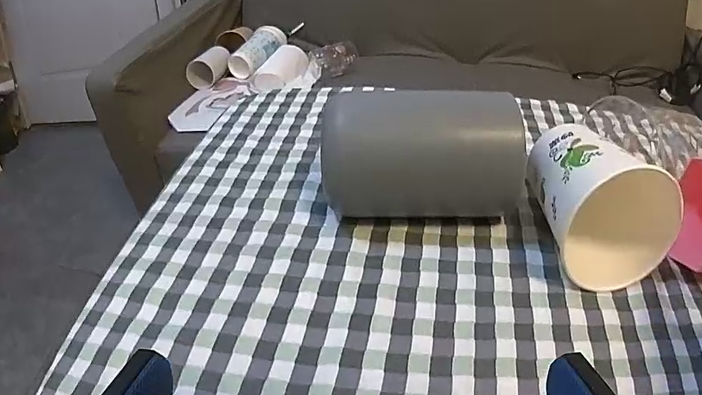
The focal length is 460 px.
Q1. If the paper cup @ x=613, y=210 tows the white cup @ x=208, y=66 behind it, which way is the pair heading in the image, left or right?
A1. Right.

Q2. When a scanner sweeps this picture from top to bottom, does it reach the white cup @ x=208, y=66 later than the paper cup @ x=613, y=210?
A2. No.

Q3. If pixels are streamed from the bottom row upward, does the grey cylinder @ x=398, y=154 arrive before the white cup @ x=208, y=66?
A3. Yes.

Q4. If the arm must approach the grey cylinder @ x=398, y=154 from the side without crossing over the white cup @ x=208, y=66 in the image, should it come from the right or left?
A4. Right.

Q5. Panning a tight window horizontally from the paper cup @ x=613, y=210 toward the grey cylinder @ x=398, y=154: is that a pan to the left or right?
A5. Left.

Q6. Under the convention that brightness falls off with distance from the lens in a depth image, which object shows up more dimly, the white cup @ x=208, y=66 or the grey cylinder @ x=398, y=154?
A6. The white cup.

